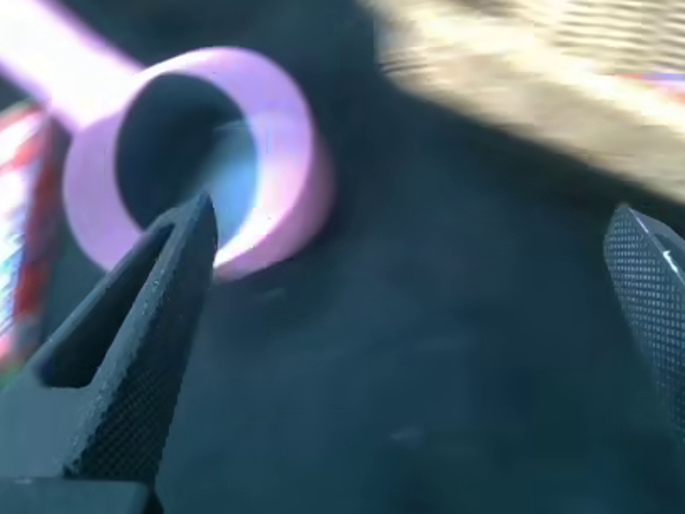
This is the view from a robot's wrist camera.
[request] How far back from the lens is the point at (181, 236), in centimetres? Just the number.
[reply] 11.1
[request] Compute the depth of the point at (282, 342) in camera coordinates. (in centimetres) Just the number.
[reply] 25.5
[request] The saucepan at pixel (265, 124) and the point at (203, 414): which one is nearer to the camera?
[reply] saucepan at pixel (265, 124)
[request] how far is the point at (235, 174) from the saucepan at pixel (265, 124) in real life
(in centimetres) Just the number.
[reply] 6.0
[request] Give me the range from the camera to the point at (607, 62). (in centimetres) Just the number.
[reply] 22.9
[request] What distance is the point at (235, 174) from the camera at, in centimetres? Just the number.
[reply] 26.8
